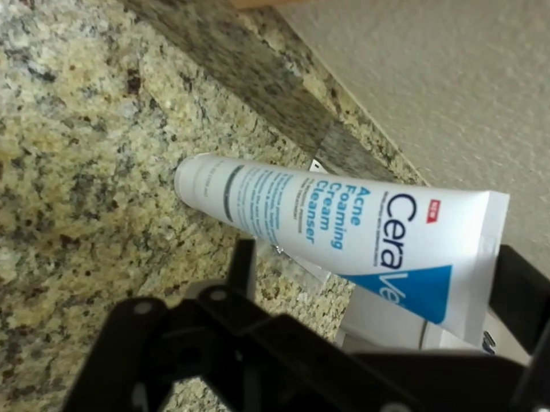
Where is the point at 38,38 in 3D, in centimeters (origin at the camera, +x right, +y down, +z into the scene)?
(-11.3, -8.0, 20.7)

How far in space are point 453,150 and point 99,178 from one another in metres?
0.216

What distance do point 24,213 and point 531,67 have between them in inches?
9.58

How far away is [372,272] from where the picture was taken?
183 millimetres

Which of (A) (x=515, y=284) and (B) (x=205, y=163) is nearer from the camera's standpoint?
(A) (x=515, y=284)

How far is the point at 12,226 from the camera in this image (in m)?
0.219

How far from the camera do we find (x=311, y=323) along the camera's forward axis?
1.392 feet

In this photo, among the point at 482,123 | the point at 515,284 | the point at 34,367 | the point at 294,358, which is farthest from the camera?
the point at 34,367

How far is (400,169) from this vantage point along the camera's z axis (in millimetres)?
314

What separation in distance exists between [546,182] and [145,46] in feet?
0.830

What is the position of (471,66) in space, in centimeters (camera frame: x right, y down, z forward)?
(8.5, -6.0, 17.8)

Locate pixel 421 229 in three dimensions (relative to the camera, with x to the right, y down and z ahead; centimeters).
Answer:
(5.8, 0.9, 16.2)

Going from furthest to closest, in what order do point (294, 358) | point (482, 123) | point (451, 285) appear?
point (482, 123) > point (451, 285) > point (294, 358)

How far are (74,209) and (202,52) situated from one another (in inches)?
4.47

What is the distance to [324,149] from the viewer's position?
12.69 inches

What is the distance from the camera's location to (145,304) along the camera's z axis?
10.8cm

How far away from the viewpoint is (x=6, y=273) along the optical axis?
222 mm

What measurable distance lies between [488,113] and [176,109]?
0.587 ft

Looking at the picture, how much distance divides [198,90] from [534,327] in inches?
8.86

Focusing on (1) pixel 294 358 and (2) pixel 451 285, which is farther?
(2) pixel 451 285

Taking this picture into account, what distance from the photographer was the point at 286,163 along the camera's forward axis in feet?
1.127

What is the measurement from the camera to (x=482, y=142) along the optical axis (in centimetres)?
23.8
